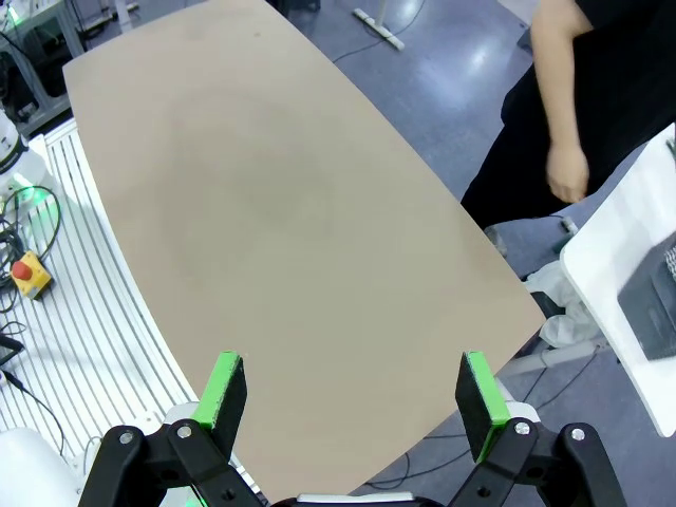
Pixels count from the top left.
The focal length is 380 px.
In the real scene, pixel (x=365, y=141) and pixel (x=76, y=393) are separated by 80 centimeters, point to point.
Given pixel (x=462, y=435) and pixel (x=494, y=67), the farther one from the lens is pixel (x=494, y=67).
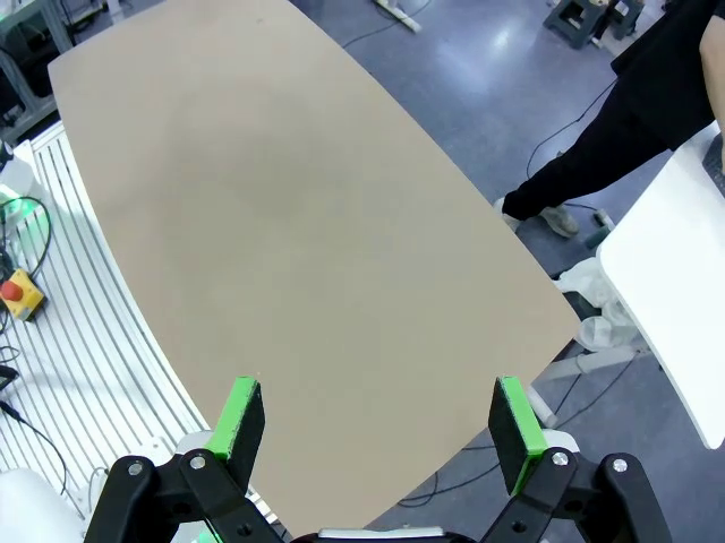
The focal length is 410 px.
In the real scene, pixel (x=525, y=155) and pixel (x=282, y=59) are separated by 154 centimeters, point to point.
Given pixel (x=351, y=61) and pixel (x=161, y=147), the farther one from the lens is pixel (x=351, y=61).
